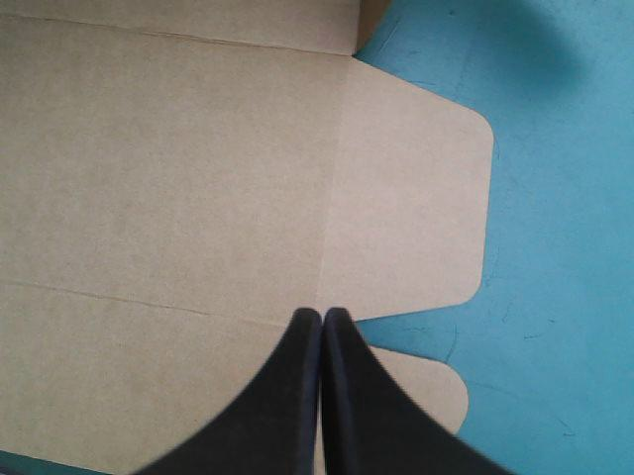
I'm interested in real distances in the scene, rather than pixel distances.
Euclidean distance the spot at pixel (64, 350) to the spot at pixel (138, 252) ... 72 millimetres
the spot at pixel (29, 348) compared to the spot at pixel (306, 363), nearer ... The spot at pixel (306, 363)
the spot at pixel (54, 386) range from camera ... 296 millimetres
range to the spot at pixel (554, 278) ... 301 millimetres
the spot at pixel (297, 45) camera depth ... 334 millimetres
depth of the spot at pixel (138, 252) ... 309 millimetres
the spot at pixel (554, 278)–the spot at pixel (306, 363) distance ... 257 millimetres
